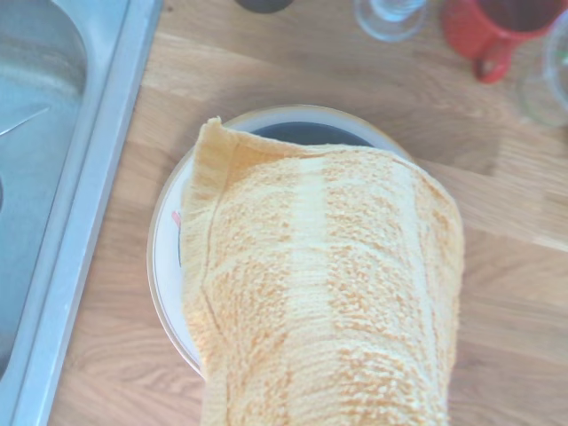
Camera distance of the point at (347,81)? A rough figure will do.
19 in

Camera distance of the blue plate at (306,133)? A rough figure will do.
18 in

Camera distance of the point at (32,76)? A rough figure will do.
18 in

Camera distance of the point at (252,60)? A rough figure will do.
19 in

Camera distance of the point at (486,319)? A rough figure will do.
19 in

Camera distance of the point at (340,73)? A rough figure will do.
19 in

